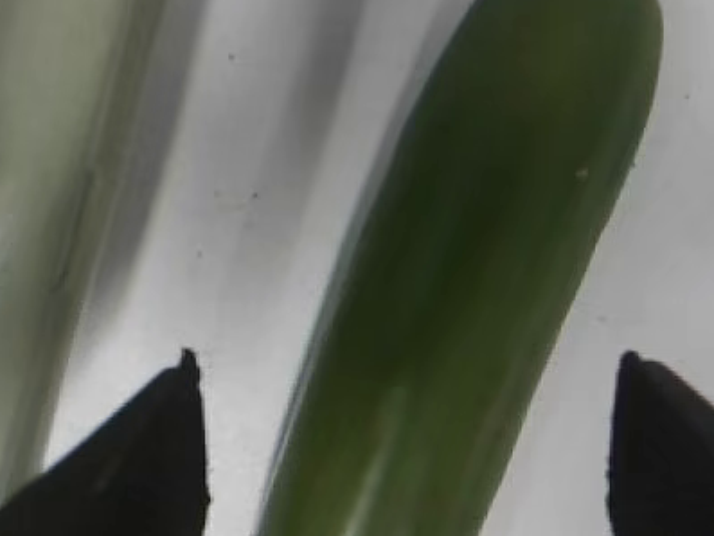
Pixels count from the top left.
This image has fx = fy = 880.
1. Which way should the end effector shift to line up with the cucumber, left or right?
Right.
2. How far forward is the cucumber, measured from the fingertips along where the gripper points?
Around 1 inch.
